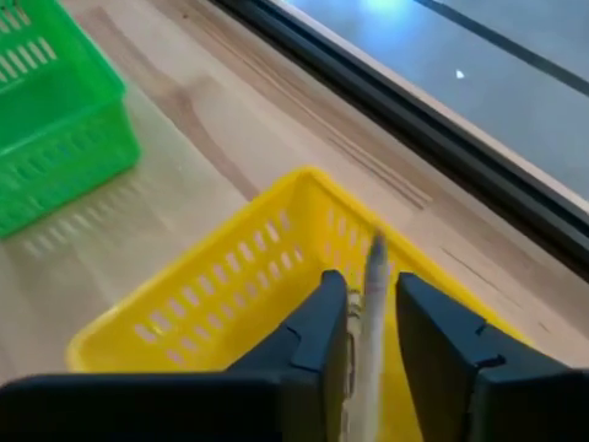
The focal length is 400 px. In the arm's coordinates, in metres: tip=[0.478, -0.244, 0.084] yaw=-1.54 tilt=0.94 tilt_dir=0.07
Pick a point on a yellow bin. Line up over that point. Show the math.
Yellow bin: pixel (247, 289)
Going straight down, the gripper lands at: (370, 366)
Gap right in the picture ≈ -0.056 m
Gap up in the picture ≈ 0.029 m
Picture right, in the arm's axes = (cos(yaw), sin(yaw)) = (cos(-1.54), sin(-1.54)) = (0.031, -1.000)
Picture up, in the arm's axes = (-sin(yaw), cos(yaw)) = (1.000, 0.031)
Move = gap right * picture right + gap up * picture up = -0.056 * (0.031, -1.000) + 0.029 * (1.000, 0.031) = (0.027, 0.057) m
New position = tip + move = (0.478, -0.244) + (0.027, 0.057) = (0.505, -0.187) m
Length of the move = sqrt(0.027^2 + 0.057^2) = 0.063 m
Lined up already (within 0.02 m)? 0.063 >= 0.02, so no
